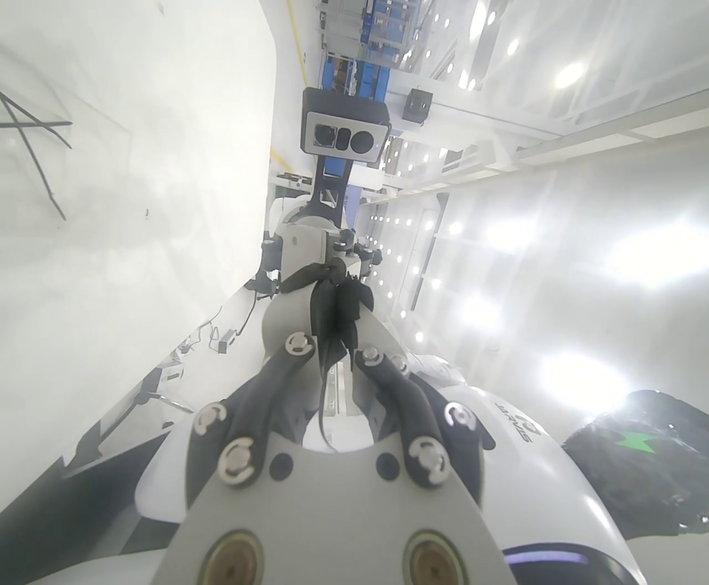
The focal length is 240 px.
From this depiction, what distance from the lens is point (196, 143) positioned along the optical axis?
360mm

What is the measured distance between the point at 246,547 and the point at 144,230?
0.338 meters

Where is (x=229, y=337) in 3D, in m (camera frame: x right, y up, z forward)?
(-1.141, -0.475, 2.529)

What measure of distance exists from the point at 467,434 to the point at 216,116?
1.711ft

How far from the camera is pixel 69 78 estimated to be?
184 mm

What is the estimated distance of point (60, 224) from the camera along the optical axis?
0.637 feet

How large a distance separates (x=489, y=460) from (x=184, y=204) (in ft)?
1.814

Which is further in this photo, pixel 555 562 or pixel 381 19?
pixel 381 19

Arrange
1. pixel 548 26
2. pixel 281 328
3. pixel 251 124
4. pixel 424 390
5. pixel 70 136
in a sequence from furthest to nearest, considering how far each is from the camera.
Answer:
1. pixel 548 26
2. pixel 251 124
3. pixel 70 136
4. pixel 281 328
5. pixel 424 390

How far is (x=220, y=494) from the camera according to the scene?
0.173 ft

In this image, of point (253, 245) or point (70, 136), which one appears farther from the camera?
point (253, 245)

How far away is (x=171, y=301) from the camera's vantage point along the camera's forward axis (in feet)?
1.179

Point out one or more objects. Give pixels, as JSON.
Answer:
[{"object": "thin black zip tie", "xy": [324, 388]}]

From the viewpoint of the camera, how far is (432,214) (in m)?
6.032

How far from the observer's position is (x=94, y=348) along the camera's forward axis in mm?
246

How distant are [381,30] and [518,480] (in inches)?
234.66

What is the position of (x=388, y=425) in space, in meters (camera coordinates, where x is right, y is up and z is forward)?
(0.015, -0.042, 0.077)

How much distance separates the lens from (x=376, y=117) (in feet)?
0.590
